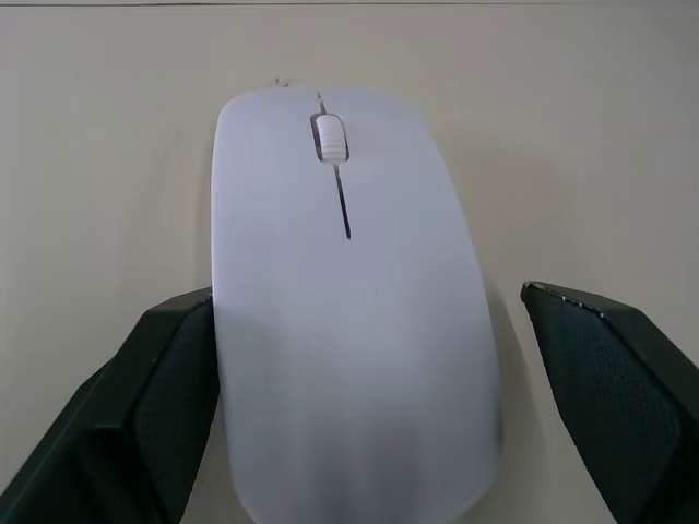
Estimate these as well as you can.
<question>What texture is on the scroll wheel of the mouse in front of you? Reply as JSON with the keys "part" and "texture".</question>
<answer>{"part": "scroll wheel", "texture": "ridged"}</answer>
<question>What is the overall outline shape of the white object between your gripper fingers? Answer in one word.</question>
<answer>Oblong</answer>
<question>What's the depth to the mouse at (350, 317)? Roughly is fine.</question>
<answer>I'd estimate 84 mm.</answer>
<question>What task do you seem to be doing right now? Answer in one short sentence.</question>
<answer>I seem to be lining up my gripper to grasp a computer mouse.</answer>
